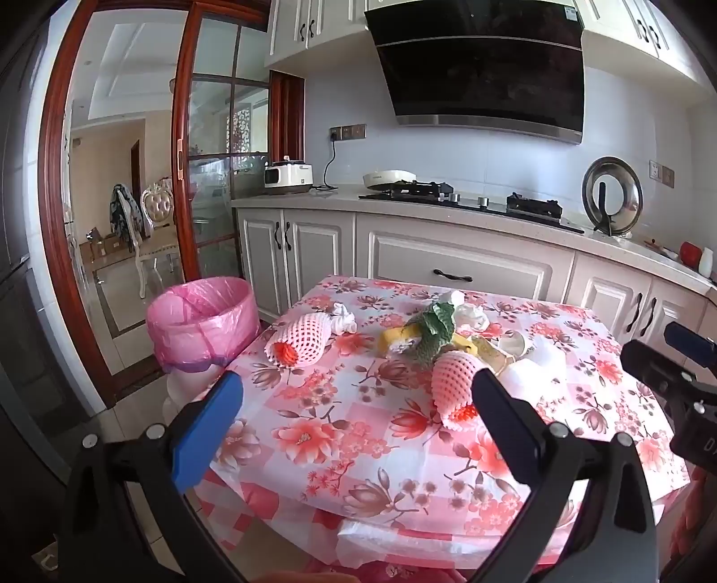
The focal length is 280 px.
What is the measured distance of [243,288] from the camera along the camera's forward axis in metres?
0.572

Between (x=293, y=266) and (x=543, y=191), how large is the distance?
124.0 cm

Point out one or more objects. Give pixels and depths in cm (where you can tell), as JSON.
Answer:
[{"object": "pink liner", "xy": [201, 320], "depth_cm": 41.2}, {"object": "banana peel", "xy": [394, 340], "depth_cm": 42.3}, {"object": "floral cloth", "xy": [359, 430], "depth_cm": 31.8}, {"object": "white cooker", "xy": [287, 174], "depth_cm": 135.7}, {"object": "counter", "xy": [403, 211], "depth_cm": 83.2}, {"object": "gas hob", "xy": [470, 202]}]

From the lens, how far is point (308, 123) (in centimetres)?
156.9

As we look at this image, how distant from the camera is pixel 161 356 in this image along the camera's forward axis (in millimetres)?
428

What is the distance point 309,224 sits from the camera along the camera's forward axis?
110.0cm

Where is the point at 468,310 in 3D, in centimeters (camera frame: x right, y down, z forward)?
(20.6, 2.8, 48.6)

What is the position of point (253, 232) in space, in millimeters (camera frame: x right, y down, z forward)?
(-534, -324, 1324)

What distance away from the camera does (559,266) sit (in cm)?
63.8

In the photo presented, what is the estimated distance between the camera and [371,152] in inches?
56.17

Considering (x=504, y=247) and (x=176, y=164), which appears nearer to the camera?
(x=504, y=247)

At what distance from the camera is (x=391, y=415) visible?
0.341 meters

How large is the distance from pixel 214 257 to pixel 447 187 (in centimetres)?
133.3

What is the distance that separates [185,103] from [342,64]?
94.7 centimetres

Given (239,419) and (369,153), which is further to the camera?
(369,153)

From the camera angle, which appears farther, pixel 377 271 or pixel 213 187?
pixel 213 187

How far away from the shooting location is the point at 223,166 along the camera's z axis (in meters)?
1.365

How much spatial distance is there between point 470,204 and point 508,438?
2.936 feet
